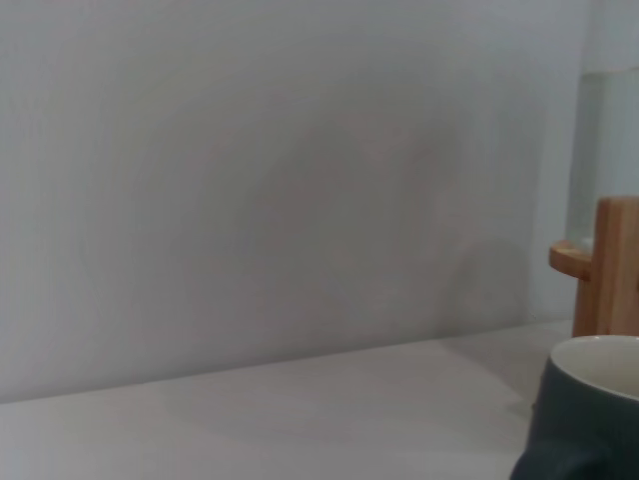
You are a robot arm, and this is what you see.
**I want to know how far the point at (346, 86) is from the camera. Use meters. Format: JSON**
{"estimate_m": 0.459}

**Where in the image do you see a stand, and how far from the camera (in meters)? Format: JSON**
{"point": [611, 265], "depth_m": 0.322}

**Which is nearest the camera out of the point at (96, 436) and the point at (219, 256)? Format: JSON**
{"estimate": "point at (96, 436)"}

